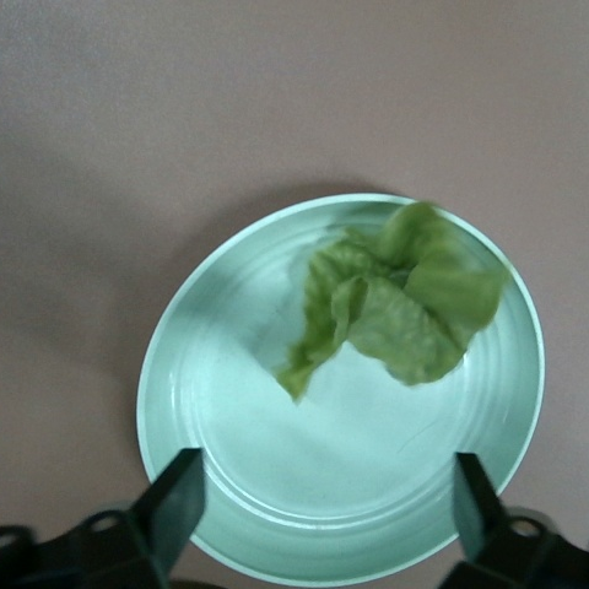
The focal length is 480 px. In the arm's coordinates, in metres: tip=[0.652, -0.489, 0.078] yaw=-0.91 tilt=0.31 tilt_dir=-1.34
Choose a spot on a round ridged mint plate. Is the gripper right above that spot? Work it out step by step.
Round ridged mint plate: pixel (209, 368)
Going straight down, the gripper lands at: (296, 395)
Gap right in the image ≈ -0.039 m
Gap up in the image ≈ 0.019 m
Image right, in the arm's axes = (cos(yaw), sin(yaw)) = (cos(-0.91), sin(-0.91)) = (0.614, -0.790)
Image up, in the arm's axes = (-sin(yaw), cos(yaw)) = (0.790, 0.614)
Move = gap right × image right + gap up × image up = -0.039 × (0.614, -0.790) + 0.019 × (0.790, 0.614) = (-0.009, 0.042) m
Goal = tip + move = (0.652, -0.489) + (-0.009, 0.042) = (0.643, -0.447) m
Length of the move = √((-0.009)² + 0.042²) = 0.043 m
Lined up (within 0.02 m)? 0.043 ≥ 0.02, so no
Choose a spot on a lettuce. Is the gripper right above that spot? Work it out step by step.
Lettuce: pixel (393, 307)
Going straight down, the gripper lands at: (296, 395)
Gap right in the image ≈ 0.044 m
Gap up in the image ≈ 0.045 m
Image right, in the arm's axes = (cos(yaw), sin(yaw)) = (cos(-0.91), sin(-0.91)) = (0.614, -0.790)
Image up, in the arm's axes = (-sin(yaw), cos(yaw)) = (0.790, 0.614)
Move = gap right × image right + gap up × image up = 0.044 × (0.614, -0.790) + 0.045 × (0.790, 0.614) = (0.063, -0.007) m
Goal = tip + move = (0.652, -0.489) + (0.063, -0.007) = (0.715, -0.496) m
Length of the move = √(0.063² + (-0.007)²) = 0.063 m
Lined up (within 0.02 m)? 0.063 ≥ 0.02, so no
